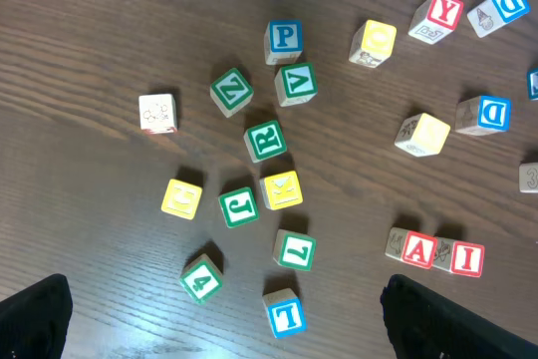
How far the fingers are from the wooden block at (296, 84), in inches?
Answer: 9.6 inches
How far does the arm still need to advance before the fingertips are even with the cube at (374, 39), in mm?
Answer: 256 millimetres
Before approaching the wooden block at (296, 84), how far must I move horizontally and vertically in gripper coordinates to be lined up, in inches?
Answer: 2.6 inches to the right, then 0.8 inches up
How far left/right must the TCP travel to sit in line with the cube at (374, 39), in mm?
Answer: 140 millimetres to the right
